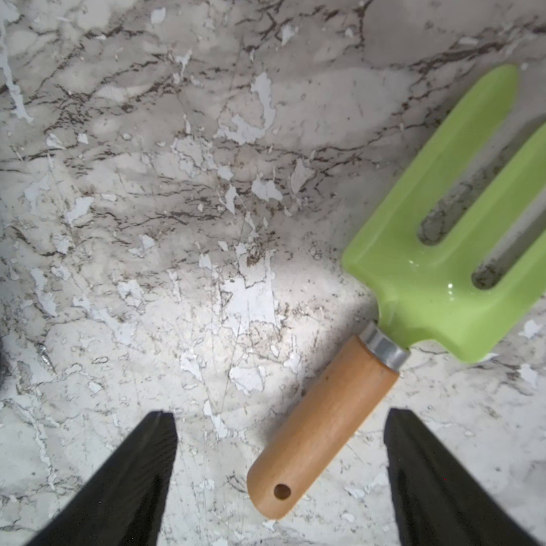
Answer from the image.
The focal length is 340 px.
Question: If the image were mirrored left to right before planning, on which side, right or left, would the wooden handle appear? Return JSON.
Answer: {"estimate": "left"}

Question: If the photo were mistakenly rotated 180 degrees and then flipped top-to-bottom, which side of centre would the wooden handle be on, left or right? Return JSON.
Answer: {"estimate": "left"}

